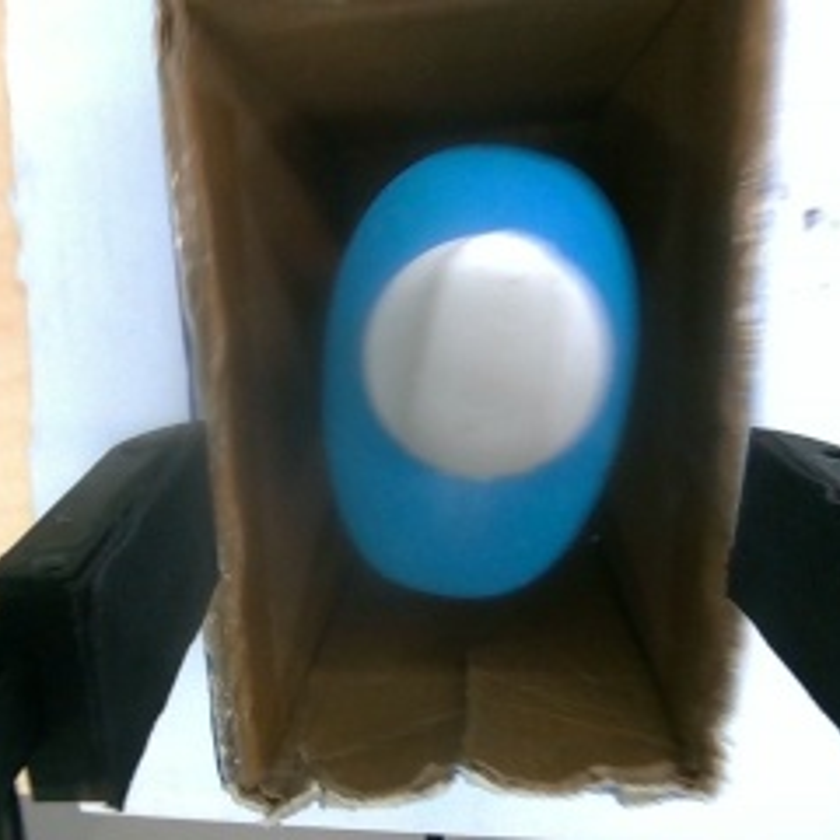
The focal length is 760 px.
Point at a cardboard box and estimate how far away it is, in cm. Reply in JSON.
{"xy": [551, 691], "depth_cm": 15.4}
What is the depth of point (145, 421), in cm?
31.6
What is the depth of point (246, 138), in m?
0.16
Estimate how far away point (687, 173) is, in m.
0.15
